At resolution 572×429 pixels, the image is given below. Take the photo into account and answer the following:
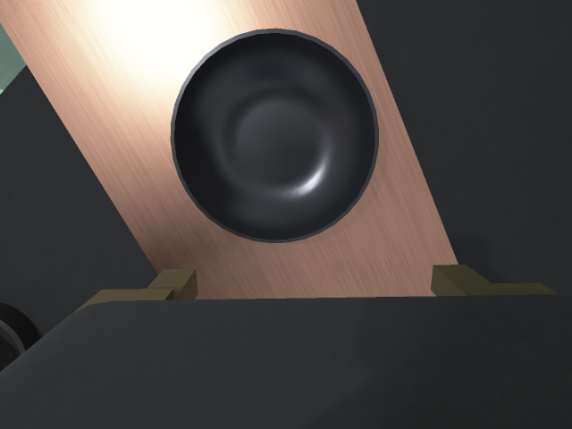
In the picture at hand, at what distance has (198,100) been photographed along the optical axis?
24.8 cm

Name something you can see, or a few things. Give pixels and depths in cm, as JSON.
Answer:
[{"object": "bowl", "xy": [274, 135], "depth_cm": 27.1}]

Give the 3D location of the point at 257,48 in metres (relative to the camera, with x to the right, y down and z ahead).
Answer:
(-0.021, -0.124, 0.235)

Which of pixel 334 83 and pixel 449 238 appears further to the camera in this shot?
pixel 449 238

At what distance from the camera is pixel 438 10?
24.9cm

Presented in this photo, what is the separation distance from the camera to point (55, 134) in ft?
0.936

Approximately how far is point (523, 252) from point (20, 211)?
484 mm

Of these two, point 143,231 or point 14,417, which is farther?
point 143,231

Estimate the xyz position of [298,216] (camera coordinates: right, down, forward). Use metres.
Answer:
(0.011, 0.002, 0.273)

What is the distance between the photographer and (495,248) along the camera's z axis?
0.968 ft

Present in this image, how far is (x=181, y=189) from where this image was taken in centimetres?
29.1

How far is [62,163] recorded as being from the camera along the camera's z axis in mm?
292

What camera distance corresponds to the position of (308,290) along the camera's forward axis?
31.1 cm

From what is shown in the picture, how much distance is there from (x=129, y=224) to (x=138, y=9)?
0.608 ft

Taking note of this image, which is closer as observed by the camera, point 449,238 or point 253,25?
point 253,25

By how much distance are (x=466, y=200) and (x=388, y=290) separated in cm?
11.0

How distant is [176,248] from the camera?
0.305 m

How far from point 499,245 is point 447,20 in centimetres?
20.2
